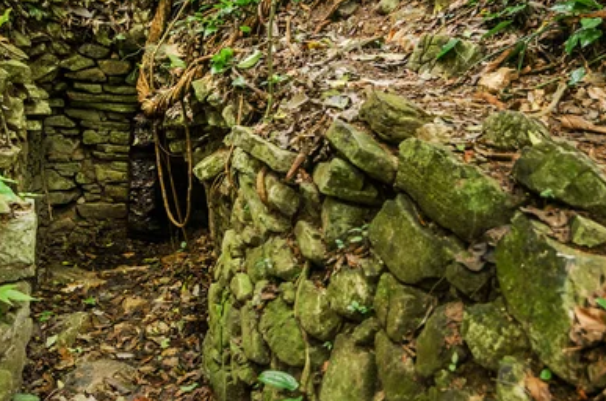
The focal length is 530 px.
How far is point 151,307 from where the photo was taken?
194 inches

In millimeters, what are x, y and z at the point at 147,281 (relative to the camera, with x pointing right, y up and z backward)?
(-1618, -845, -5498)

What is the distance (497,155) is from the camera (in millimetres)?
2075

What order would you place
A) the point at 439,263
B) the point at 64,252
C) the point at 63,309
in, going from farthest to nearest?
the point at 64,252, the point at 63,309, the point at 439,263

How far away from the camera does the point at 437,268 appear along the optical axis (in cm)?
199

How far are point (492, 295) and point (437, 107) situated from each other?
128cm

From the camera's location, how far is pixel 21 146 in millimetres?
4763

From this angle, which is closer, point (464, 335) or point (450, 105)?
point (464, 335)

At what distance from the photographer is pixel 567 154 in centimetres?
177

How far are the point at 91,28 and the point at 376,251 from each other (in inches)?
198

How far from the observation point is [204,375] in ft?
13.2

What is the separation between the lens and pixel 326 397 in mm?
2425

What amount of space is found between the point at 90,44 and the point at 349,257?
4.87 meters

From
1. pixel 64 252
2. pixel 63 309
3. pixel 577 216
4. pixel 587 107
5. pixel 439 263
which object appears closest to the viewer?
pixel 577 216

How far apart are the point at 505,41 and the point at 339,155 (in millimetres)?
1474

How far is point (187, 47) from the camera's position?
5547 mm

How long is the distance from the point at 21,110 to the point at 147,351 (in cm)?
239

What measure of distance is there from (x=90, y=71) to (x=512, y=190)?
5484 millimetres

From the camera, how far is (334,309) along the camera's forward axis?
2517 mm

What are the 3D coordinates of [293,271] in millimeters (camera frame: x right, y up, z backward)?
(-52, -405, -2976)

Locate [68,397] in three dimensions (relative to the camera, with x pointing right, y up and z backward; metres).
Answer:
(-1.63, -1.37, -3.65)

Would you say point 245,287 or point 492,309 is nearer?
point 492,309

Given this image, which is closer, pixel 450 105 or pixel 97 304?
pixel 450 105
